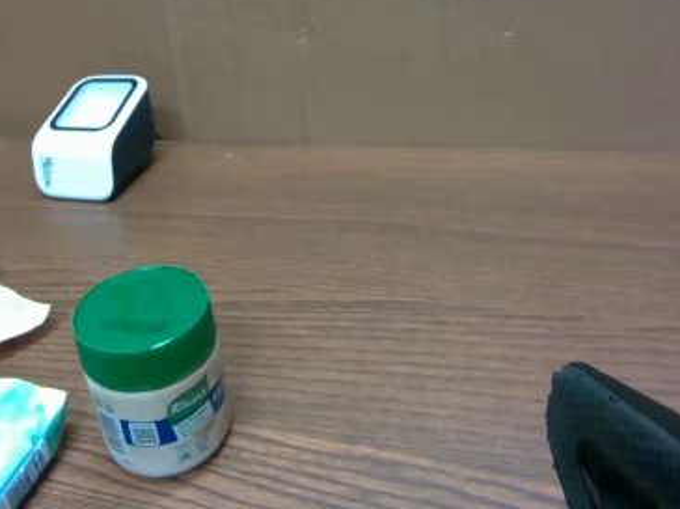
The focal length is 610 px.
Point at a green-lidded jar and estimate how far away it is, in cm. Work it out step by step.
Position in the image: (144, 323)
Edge pixels: (133, 271), (175, 473)
Apparent span = √((175 - 133)² + (473 - 271)²) = 206 px
Real span ≈ 9.9 cm
Distance = focal length × real span / apparent span = 610 × 9.9 / 206 = 29.3 cm
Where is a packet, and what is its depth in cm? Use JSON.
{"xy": [2, 442], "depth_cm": 29.2}
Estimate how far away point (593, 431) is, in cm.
8.4
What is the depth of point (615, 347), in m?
0.34
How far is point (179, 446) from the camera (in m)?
0.28
